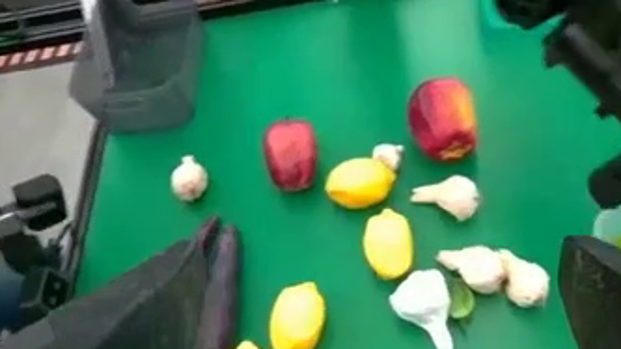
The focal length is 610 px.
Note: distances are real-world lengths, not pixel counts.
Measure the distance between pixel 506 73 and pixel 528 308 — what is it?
297 millimetres

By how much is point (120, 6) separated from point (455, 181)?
54.4cm

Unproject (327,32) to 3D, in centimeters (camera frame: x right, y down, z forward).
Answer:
(2.3, -19.3, 82.6)

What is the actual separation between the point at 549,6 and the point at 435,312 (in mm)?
278

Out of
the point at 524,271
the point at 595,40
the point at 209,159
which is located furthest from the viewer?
the point at 209,159

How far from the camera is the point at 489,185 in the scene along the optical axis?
2.154ft

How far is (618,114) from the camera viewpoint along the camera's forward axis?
0.456 m

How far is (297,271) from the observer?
0.642 m

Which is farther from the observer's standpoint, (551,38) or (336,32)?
(336,32)

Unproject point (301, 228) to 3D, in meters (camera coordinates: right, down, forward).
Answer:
(-0.010, 0.059, 0.669)

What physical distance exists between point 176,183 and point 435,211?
0.287m

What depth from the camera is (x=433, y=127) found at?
635mm

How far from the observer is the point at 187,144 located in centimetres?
76.3

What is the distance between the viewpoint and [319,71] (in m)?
0.789

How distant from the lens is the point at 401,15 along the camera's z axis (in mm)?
819

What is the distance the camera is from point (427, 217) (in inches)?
25.54

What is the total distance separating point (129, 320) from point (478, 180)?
61.8 cm

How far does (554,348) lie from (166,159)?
1.584 feet

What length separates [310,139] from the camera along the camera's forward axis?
2.163 ft

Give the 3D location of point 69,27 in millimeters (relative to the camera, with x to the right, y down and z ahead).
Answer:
(-367, -225, 923)

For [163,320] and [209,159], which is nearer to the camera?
[163,320]

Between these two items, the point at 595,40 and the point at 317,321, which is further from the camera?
the point at 317,321

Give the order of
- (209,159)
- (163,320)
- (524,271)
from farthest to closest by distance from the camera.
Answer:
1. (209,159)
2. (524,271)
3. (163,320)
